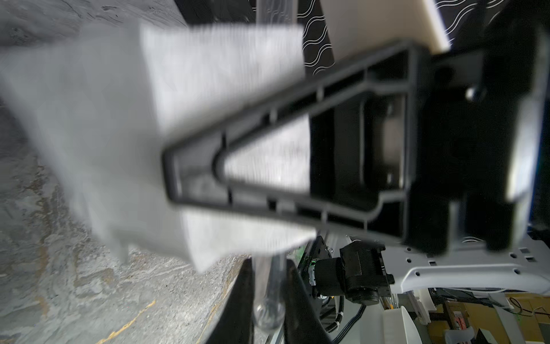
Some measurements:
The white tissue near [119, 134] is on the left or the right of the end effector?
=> Left.
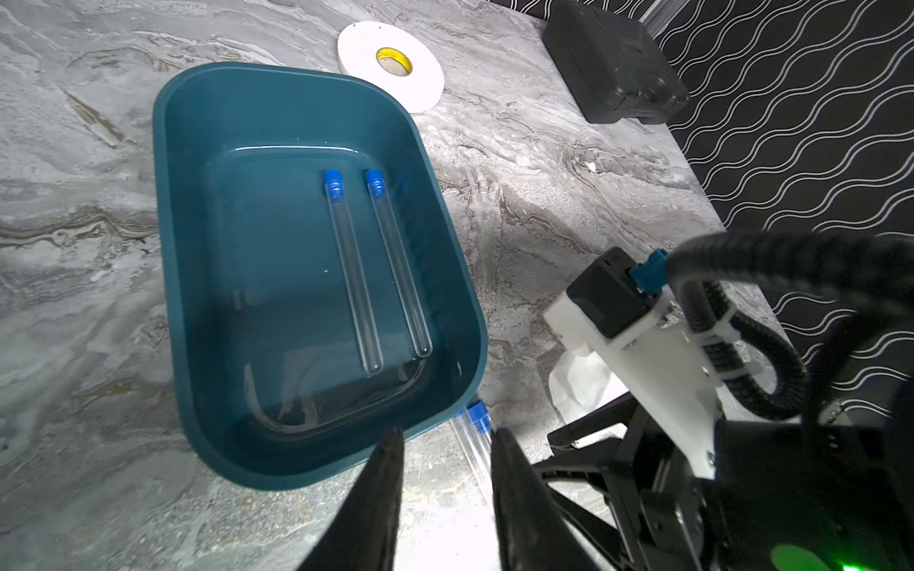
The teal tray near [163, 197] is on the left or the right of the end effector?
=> Left.
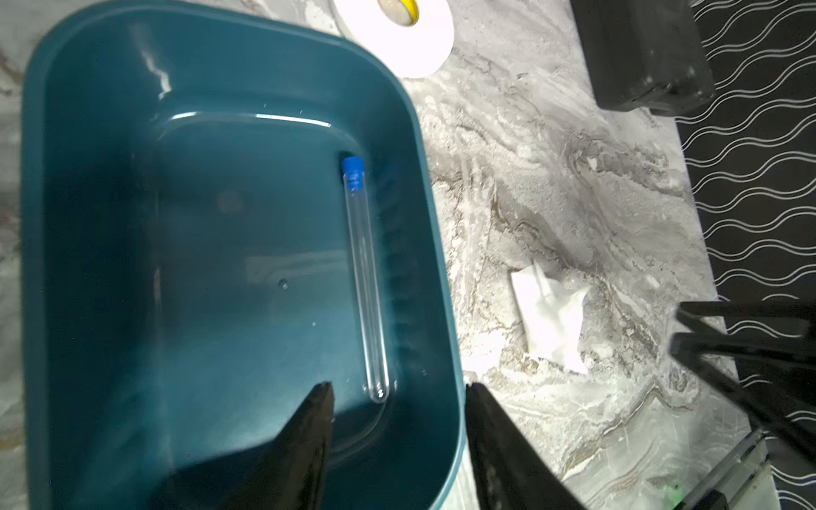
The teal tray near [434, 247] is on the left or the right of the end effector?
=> Right.
